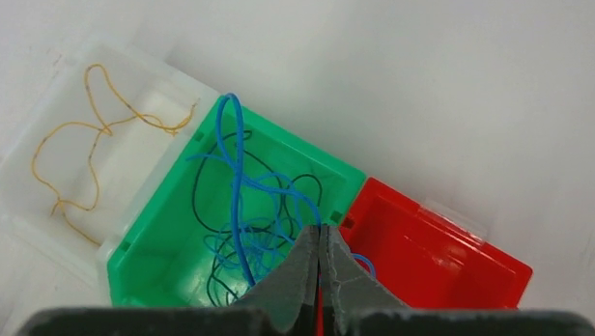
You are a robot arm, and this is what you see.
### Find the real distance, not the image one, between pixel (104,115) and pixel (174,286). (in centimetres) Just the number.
16.6

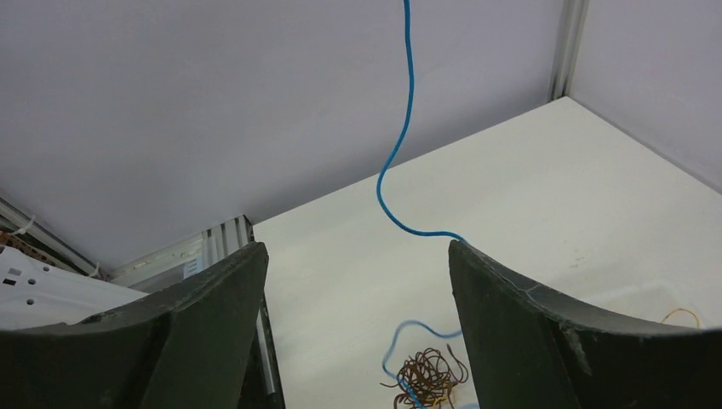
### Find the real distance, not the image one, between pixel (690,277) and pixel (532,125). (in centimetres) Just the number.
36.8

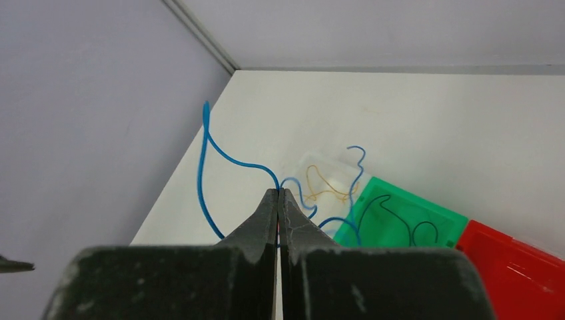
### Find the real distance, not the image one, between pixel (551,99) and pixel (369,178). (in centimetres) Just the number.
26.3

